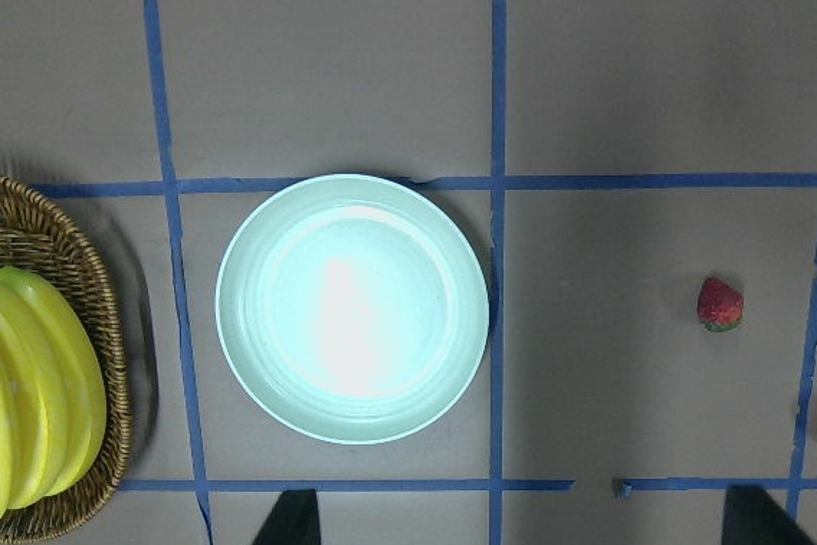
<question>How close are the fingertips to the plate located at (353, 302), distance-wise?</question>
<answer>About 358 millimeters.</answer>
